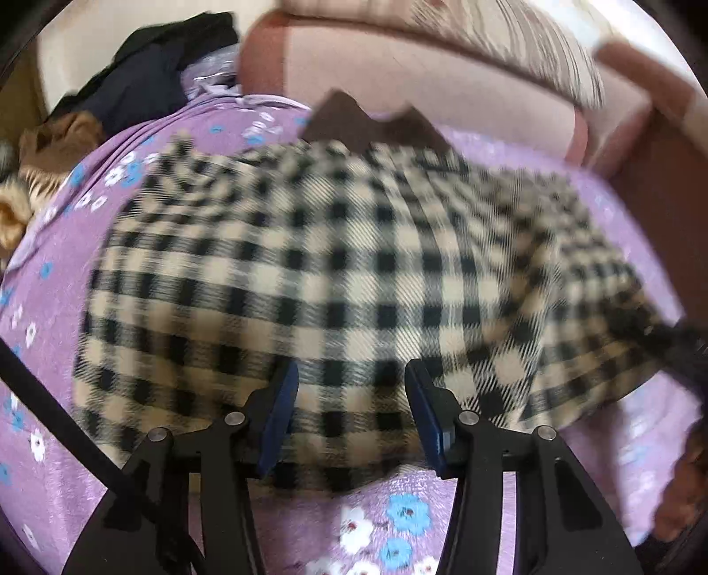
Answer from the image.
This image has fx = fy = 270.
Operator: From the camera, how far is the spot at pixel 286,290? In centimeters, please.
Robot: Maybe 12.4 cm.
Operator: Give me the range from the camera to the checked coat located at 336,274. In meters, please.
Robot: The depth is 0.133 m.
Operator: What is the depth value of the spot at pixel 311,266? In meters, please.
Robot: 0.134 m.
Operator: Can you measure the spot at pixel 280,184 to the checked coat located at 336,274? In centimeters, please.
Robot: About 7.6 cm apart.
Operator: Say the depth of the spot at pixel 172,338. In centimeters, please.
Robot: 10.9 cm from the camera.
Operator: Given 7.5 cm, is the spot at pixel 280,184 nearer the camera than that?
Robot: No.
